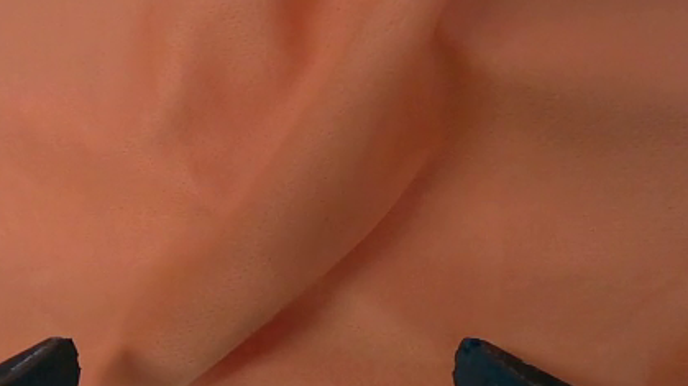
Would a 3.4 cm advance of the TCP along its approach vector fall short of the orange cloth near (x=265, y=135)? -> yep
